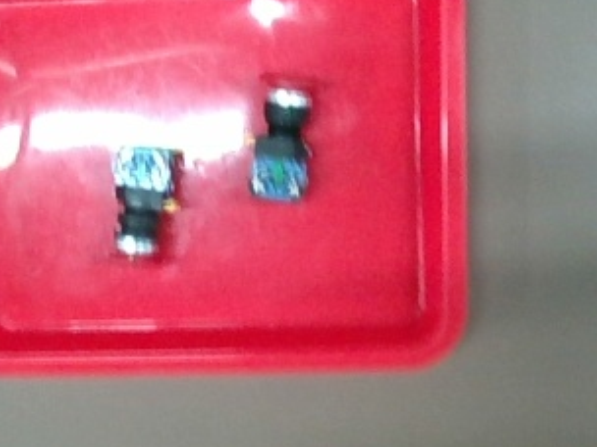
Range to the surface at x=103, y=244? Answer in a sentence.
Looking through the camera, the surface at x=103, y=244 is about 505 millimeters away.
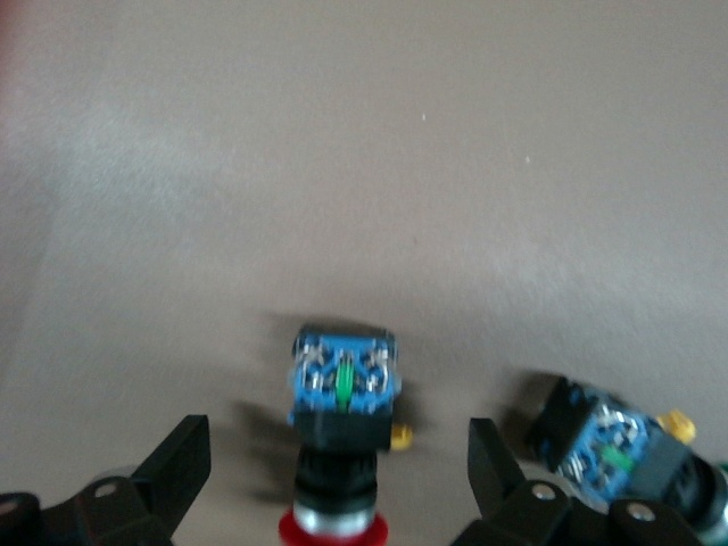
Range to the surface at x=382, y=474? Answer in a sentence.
Looking through the camera, the surface at x=382, y=474 is about 177 millimeters away.
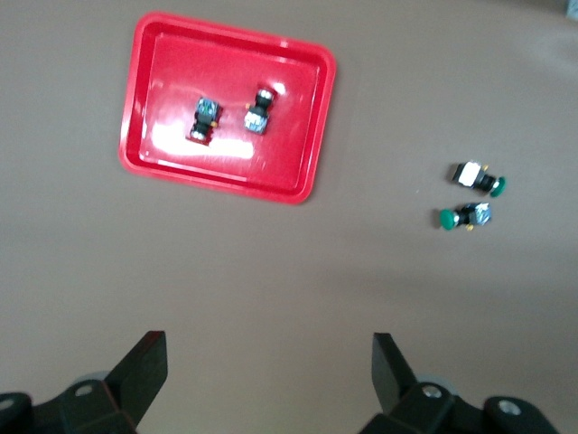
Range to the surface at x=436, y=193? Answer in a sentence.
Looking through the camera, the surface at x=436, y=193 is about 628 millimeters away.
